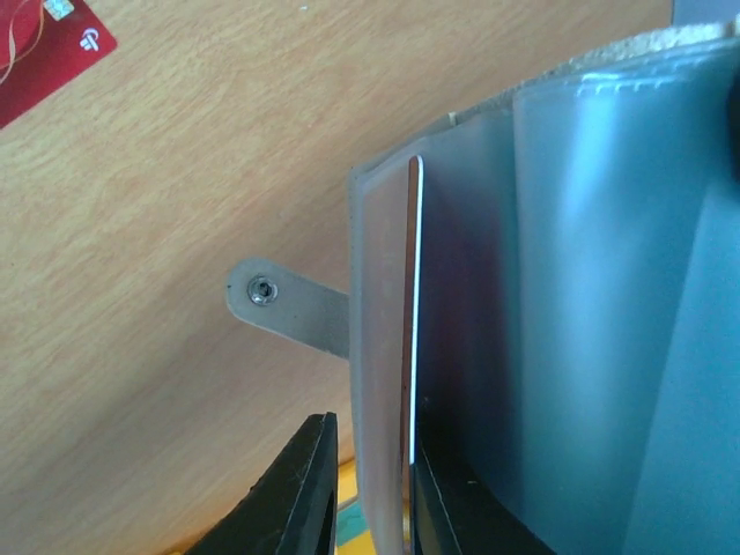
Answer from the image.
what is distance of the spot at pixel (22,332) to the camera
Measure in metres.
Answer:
0.281 m.
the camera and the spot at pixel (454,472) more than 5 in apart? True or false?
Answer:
False.
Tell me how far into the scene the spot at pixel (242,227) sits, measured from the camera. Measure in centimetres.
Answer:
32.7 cm.
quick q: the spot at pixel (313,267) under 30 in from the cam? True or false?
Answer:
True.
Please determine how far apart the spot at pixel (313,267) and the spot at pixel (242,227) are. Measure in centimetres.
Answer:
7.5 cm.
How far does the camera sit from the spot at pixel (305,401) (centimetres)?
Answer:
45.5 cm.
